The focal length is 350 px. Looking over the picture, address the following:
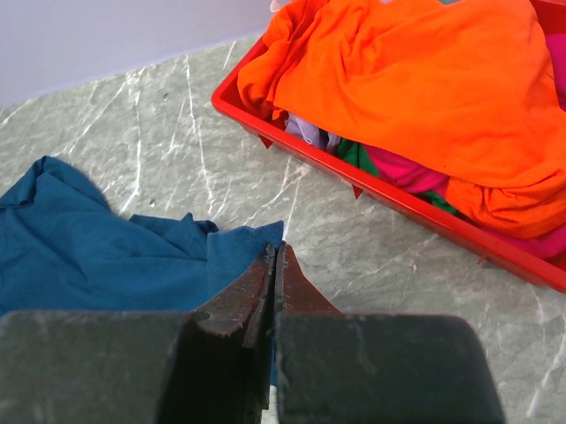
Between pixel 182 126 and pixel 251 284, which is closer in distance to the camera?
pixel 251 284

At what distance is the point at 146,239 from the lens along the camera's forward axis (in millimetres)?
426

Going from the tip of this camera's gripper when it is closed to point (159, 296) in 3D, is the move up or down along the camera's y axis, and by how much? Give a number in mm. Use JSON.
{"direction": "down", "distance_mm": 75}

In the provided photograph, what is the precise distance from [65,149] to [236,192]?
13.89 inches

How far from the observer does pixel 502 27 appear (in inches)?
13.51

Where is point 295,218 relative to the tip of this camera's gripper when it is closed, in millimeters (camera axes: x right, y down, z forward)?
(12, -8, 283)

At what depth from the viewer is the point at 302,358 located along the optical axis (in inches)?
1.23

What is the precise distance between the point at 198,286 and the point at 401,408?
35.9cm

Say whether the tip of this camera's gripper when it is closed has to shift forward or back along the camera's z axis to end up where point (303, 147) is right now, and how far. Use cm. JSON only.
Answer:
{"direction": "forward", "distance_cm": 22.6}

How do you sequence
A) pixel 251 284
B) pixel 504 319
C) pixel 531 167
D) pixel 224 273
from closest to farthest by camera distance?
pixel 251 284
pixel 224 273
pixel 531 167
pixel 504 319

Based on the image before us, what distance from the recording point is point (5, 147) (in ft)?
2.131

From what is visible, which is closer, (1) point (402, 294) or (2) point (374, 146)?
(2) point (374, 146)

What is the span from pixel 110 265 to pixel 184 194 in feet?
0.444

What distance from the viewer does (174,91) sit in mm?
582

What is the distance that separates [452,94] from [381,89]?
0.221ft

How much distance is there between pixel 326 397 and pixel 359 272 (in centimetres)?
36.8

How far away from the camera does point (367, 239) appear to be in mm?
398

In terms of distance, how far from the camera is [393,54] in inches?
14.52

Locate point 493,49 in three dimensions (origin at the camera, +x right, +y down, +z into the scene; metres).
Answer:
(0.200, -0.159, 0.339)

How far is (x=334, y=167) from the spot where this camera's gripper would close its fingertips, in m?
0.222

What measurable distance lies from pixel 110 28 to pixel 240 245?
0.594m

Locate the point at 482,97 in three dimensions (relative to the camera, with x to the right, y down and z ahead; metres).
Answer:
(0.179, -0.105, 0.322)

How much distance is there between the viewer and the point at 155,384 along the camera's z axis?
0.030 metres

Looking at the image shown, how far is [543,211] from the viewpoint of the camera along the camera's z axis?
31.2cm

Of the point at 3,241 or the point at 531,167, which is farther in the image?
the point at 3,241

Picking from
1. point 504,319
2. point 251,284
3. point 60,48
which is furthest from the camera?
point 60,48

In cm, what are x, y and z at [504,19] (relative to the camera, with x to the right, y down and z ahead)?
(21.5, -19.1, 34.5)
